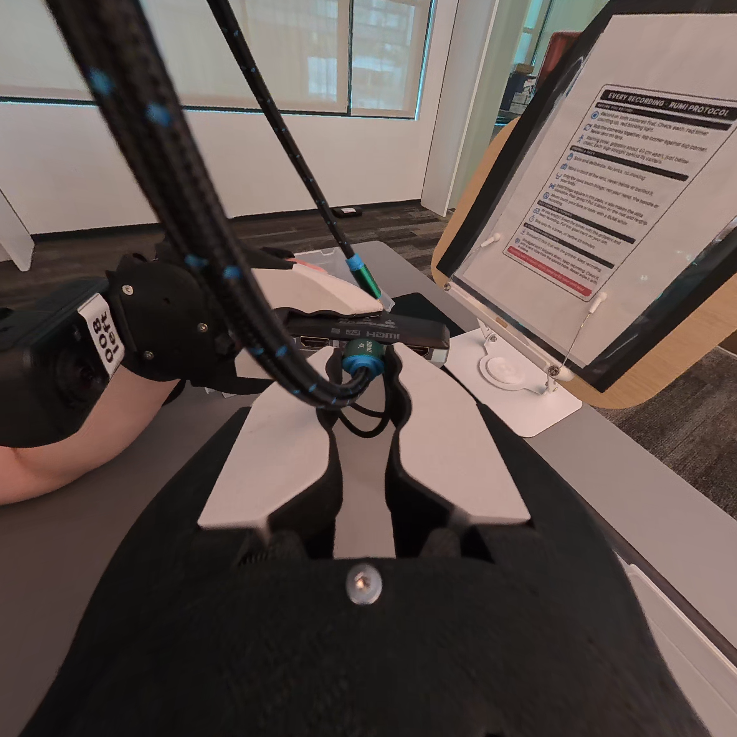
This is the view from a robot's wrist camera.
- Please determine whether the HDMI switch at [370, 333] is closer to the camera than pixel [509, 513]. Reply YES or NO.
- NO.
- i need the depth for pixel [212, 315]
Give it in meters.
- ~0.18 m.
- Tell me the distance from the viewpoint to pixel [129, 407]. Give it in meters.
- ~0.31 m.
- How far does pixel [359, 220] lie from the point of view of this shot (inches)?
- ~118 in.
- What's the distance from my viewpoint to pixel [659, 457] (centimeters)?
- ~132 cm.
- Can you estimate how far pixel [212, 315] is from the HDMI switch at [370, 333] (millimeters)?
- ~95 mm.
